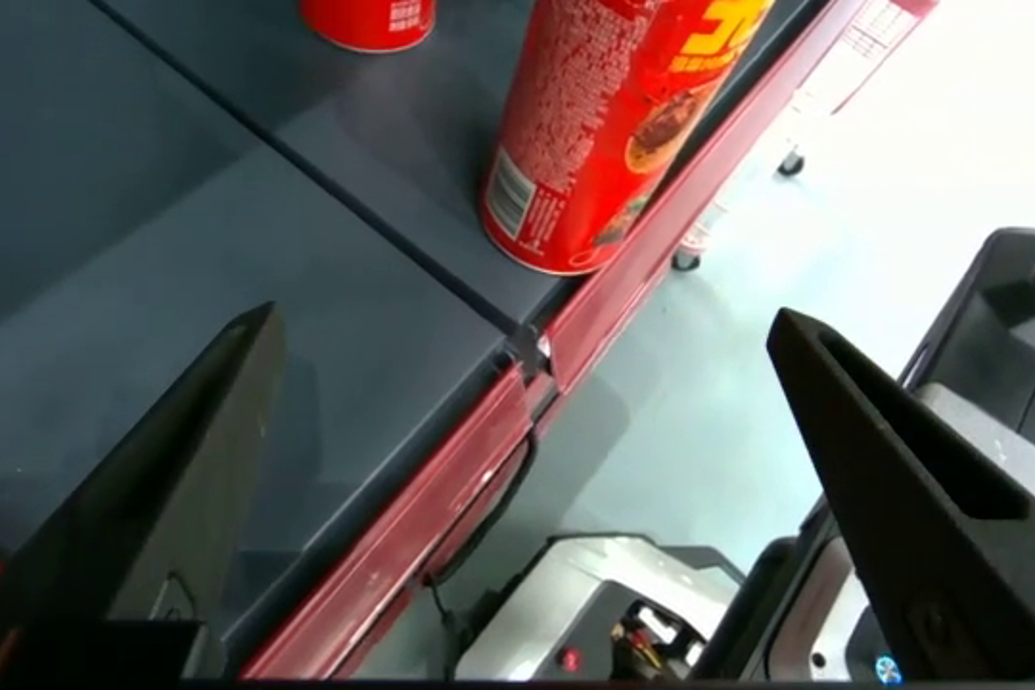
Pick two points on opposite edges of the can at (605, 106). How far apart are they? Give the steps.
Real span ≈ 6.1 cm
Edge pixels: (522, 54), (676, 150)
Span in the image = √((676 − 522)² + (150 − 54)²) = 181 px
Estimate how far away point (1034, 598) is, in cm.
7.1
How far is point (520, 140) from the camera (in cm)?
22.4
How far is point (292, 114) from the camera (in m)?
0.280
